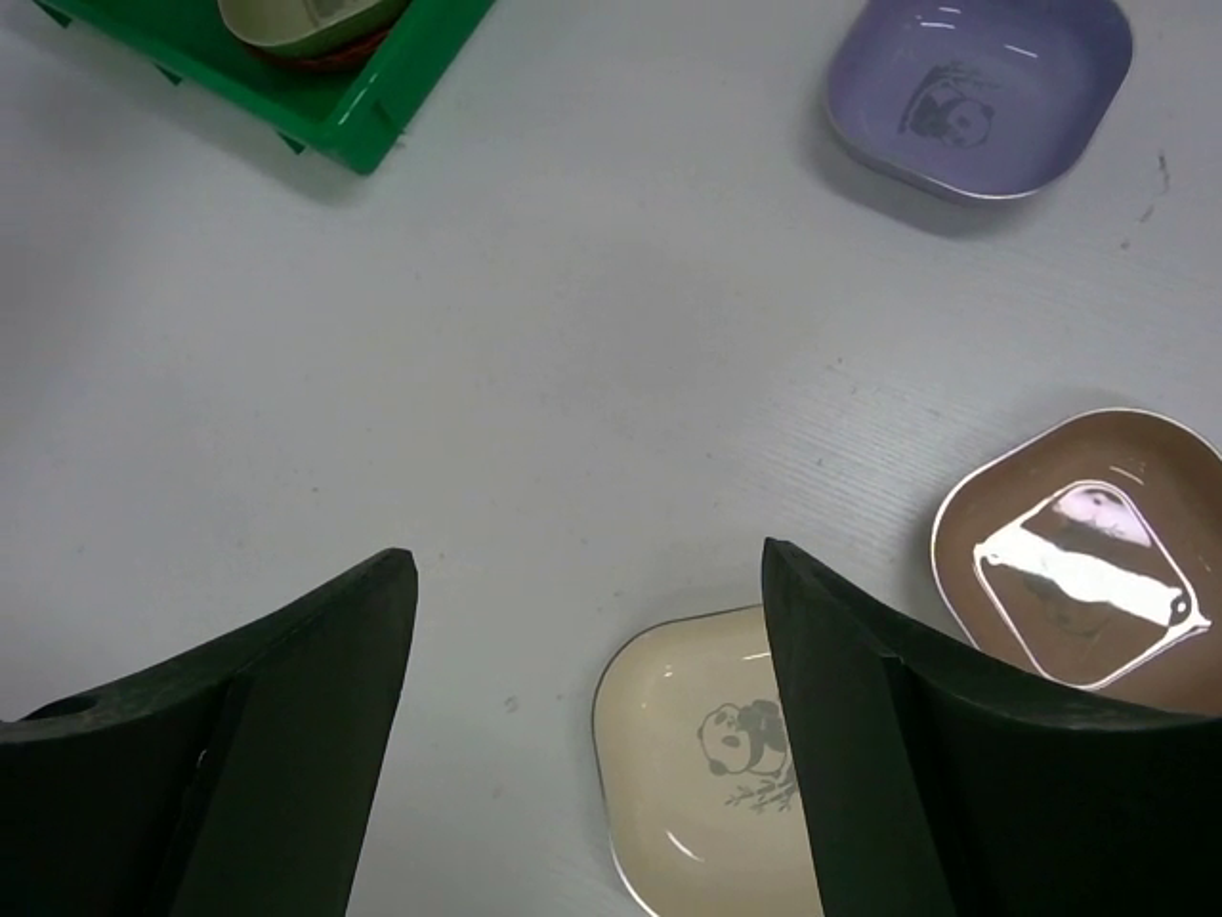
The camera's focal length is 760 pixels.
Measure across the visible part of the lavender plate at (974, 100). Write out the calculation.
Physical size ≈ 14.6 cm
Edges: (827, 100), (1112, 100)
Apparent size = 1112 − 827 = 285 px
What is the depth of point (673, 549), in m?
0.411
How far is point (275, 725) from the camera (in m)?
0.088
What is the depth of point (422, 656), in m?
0.421
